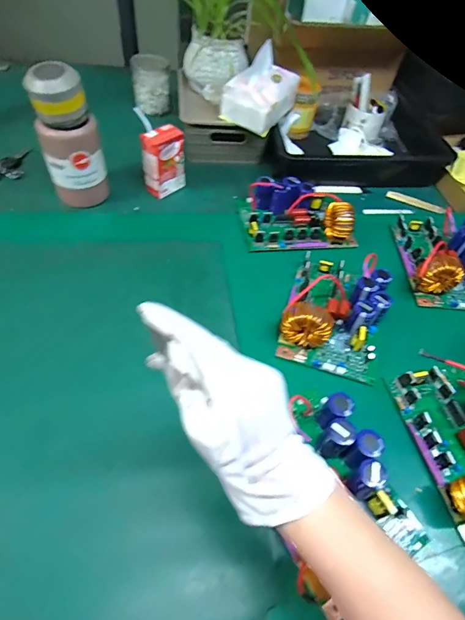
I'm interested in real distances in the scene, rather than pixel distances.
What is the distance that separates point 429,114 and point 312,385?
0.75 meters

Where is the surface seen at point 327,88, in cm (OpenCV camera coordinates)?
(21.6, -50.7, 84.6)

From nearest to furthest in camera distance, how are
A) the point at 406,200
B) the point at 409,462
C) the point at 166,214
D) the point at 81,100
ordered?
the point at 409,462, the point at 81,100, the point at 166,214, the point at 406,200

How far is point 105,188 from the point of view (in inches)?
26.07

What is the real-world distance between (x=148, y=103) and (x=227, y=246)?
442 millimetres

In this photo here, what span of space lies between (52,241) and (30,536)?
396mm

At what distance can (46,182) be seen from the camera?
0.68 m

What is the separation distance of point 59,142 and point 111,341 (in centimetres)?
31.5

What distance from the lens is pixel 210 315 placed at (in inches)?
21.38

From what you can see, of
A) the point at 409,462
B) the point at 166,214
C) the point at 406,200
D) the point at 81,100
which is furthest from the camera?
the point at 406,200

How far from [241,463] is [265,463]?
16mm

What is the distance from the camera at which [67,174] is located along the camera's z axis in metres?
0.59

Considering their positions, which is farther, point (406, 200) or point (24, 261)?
point (406, 200)

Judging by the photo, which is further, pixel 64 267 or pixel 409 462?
pixel 64 267

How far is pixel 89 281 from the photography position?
0.55m

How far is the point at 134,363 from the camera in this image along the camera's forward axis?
0.50m

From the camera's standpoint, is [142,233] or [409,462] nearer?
[409,462]

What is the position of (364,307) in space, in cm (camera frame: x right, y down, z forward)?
(17.6, -0.3, 49.3)

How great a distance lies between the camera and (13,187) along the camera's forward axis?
2.191 ft

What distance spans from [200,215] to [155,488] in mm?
448

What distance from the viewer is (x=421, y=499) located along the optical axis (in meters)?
0.41

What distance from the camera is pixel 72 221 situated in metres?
0.59

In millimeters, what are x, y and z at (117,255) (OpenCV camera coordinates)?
(-177, -83, 570)
